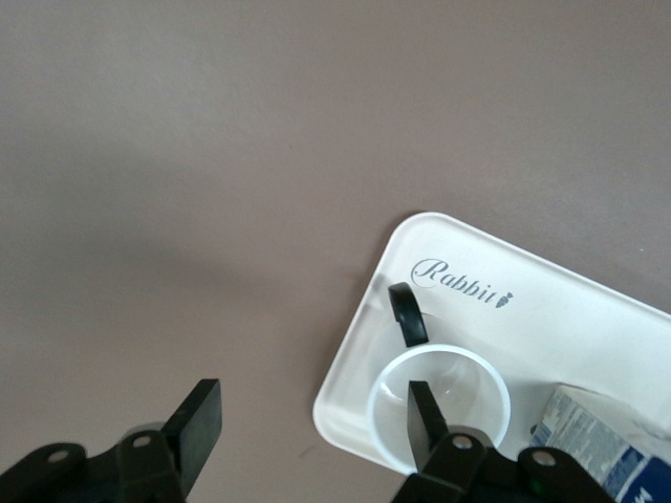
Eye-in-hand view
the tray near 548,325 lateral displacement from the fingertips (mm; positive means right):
188
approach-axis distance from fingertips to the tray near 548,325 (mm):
178
